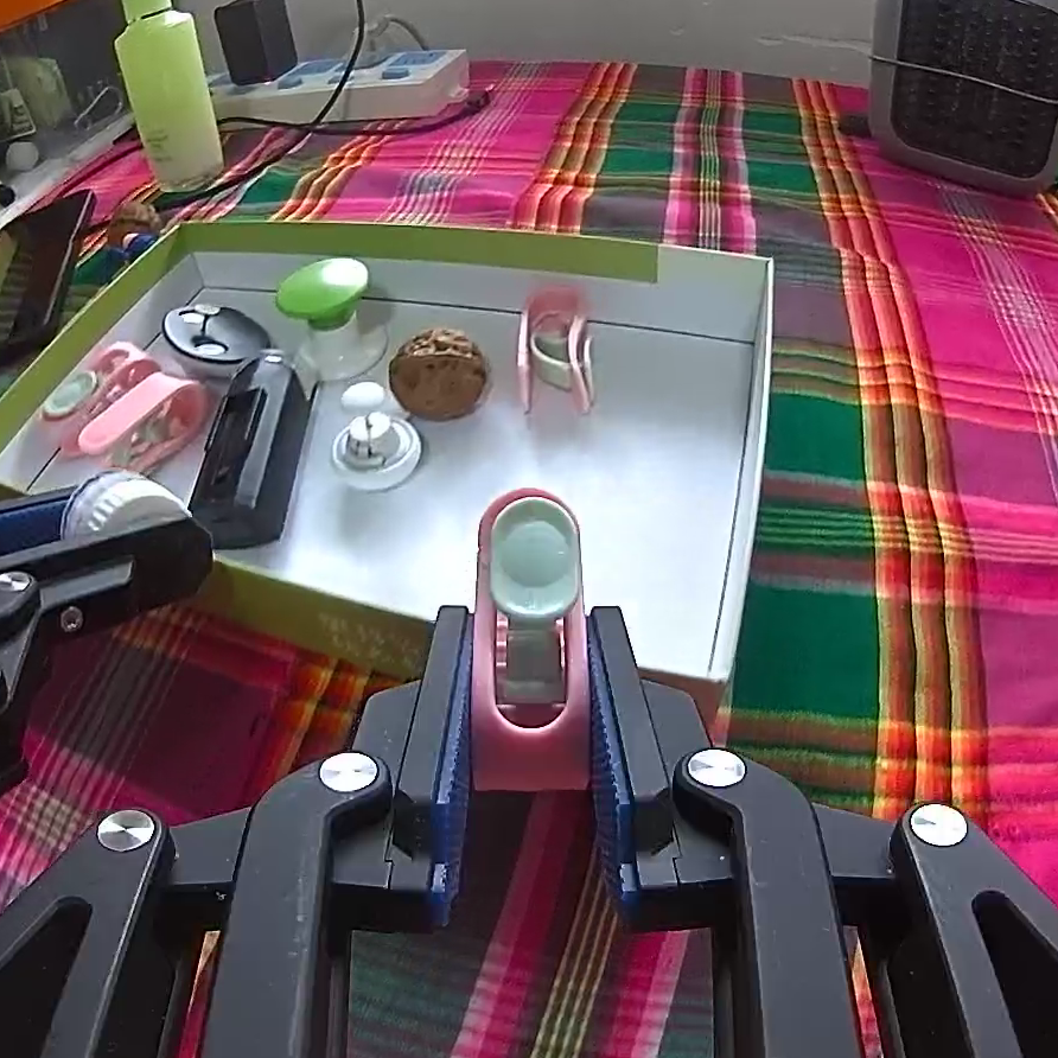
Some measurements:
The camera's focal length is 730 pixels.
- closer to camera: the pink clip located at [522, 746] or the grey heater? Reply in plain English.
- The pink clip is closest.
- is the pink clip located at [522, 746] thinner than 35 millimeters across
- yes
